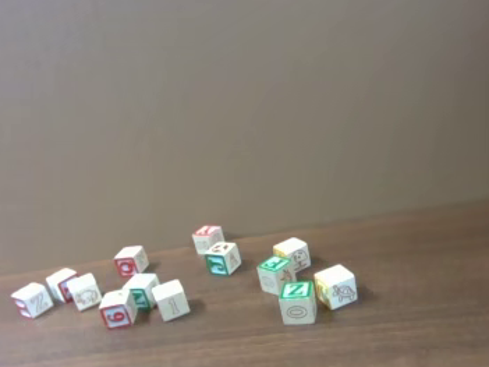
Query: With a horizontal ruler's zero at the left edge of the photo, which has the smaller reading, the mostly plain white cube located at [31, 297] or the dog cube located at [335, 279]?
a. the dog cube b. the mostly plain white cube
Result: b
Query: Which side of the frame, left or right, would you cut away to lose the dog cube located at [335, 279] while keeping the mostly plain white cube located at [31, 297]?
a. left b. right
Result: b
